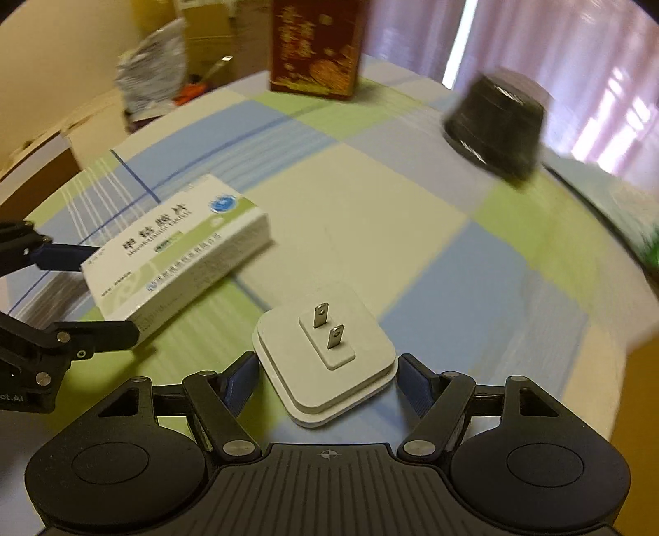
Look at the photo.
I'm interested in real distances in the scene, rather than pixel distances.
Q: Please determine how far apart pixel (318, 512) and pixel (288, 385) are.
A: approx 80 mm
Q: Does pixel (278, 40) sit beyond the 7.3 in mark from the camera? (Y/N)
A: Y.
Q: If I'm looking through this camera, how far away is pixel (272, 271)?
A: 189 mm or so.
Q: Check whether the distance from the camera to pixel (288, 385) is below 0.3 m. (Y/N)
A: Y.
